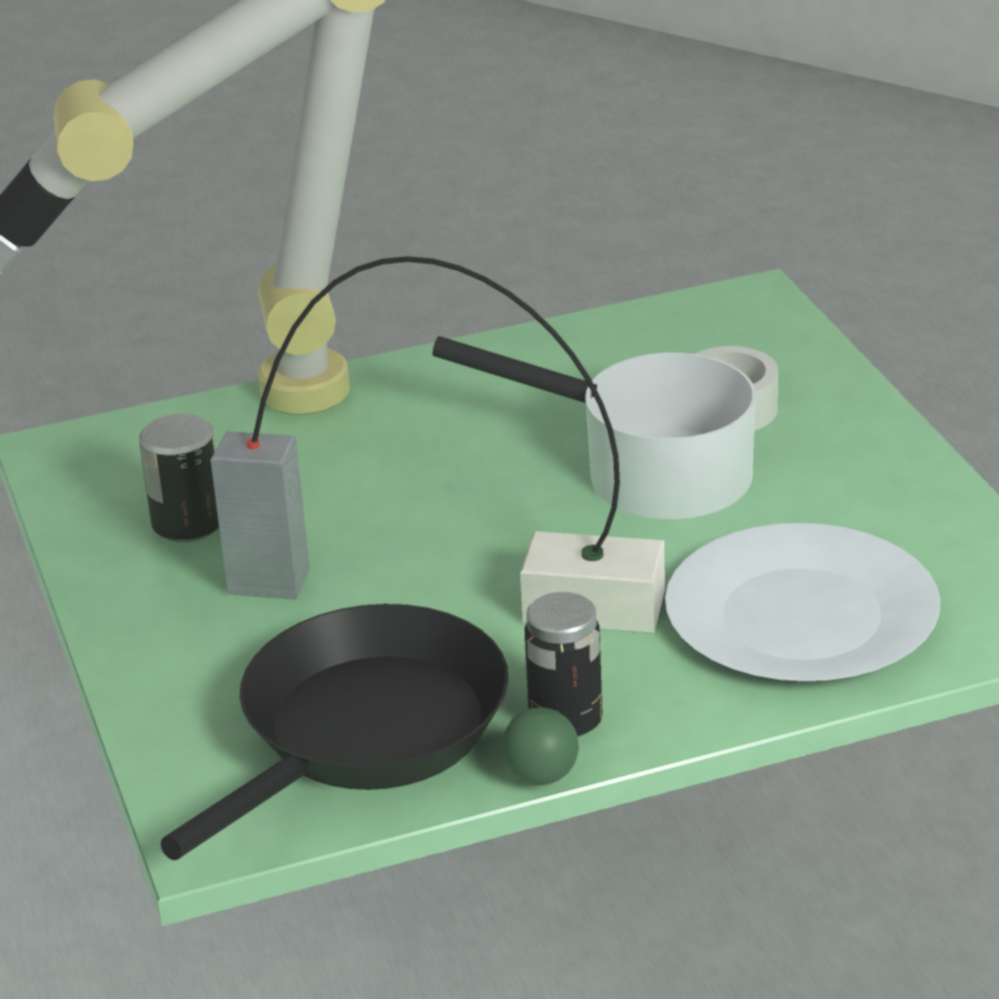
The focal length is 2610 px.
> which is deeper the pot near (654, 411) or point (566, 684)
the pot near (654, 411)
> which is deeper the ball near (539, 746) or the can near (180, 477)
the can
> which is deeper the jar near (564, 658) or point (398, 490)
point (398, 490)
